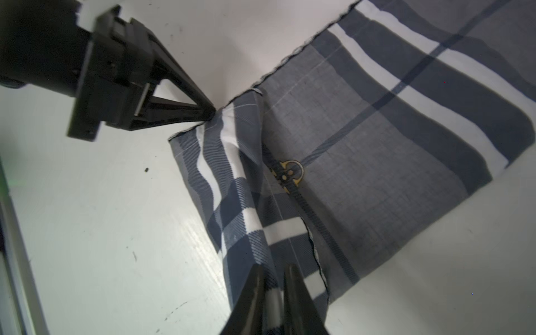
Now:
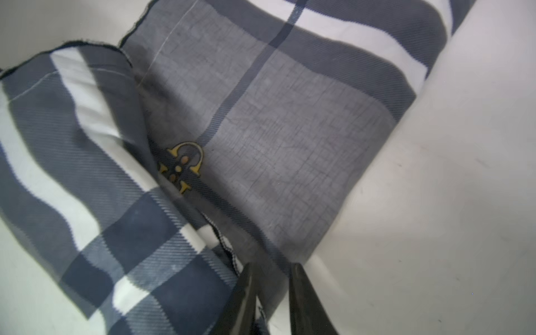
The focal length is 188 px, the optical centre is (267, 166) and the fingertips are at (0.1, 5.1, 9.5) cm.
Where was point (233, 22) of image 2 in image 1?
[347, 82]
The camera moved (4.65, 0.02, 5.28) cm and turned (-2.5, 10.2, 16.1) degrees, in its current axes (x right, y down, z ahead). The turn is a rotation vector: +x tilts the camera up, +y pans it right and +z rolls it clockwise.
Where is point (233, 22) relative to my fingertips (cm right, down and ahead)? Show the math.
Same point in image 1: (347, 82)
Lens distortion: small
With the camera's turn undone = (347, 82) rotated by (2.5, -10.2, -16.1) degrees = (285, 62)
Shift in x = 285 - 233 = 52 px
Pixels from centre = 285 - 267 = 18 px
Depth = (focal length * move right - pixels from centre * move ahead) / shift = (188 * 4.65 - 18 * 5.28) / 52 = (874.2 - 95.04) / 52 = 779.16 / 52 = 15.0 cm
Right of the camera: about -2.7 cm
Down from the camera: about -10.8 cm
From the fingertips = (right, down, depth) - fingertips = (-2.7, -10.8, 15.0) - (0.1, 5.1, 9.5) = (-2.8, -15.9, 5.5) cm
Between the fingers? no
